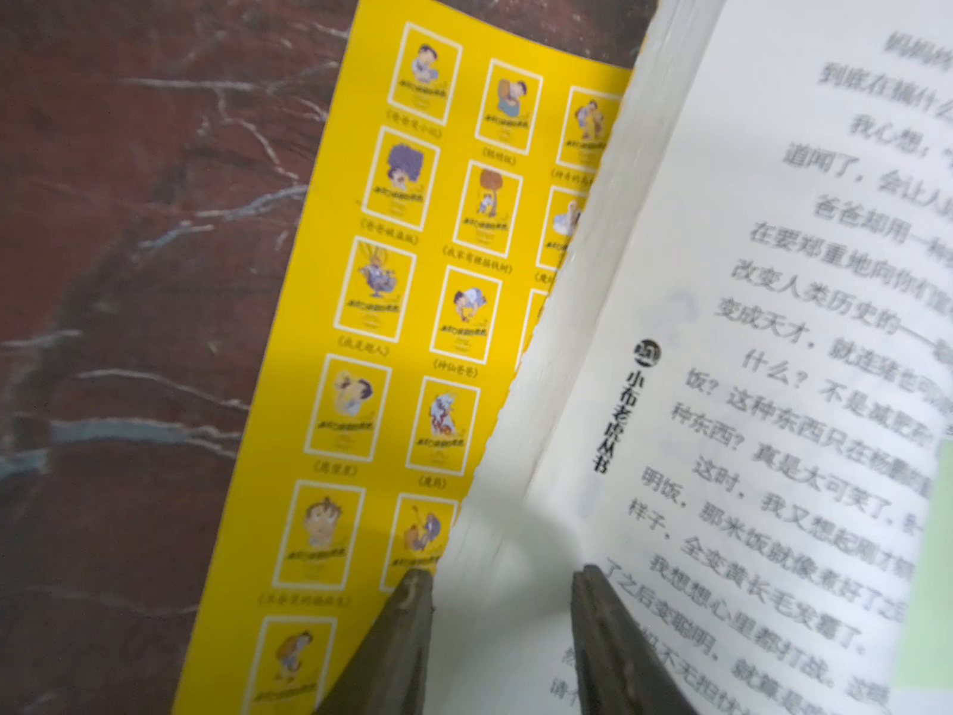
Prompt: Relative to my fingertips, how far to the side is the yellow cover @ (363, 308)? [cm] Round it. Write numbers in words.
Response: three centimetres left

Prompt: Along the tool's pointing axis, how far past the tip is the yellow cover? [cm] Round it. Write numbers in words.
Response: three centimetres

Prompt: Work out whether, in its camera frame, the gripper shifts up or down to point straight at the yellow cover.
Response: up

